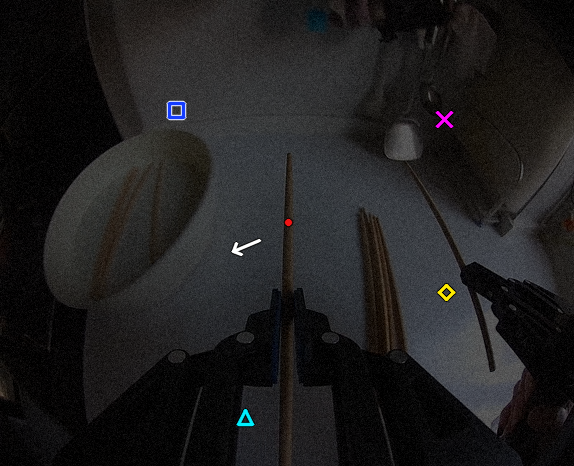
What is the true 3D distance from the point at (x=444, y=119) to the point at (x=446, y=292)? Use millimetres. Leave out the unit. 400
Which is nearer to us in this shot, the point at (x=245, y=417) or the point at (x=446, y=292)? point at (x=245, y=417)
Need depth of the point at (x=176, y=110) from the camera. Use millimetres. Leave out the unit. 336
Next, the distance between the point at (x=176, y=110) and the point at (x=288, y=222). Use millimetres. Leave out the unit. 366
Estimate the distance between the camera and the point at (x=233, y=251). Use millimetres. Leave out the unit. 262
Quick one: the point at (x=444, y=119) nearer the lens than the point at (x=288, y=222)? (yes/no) no
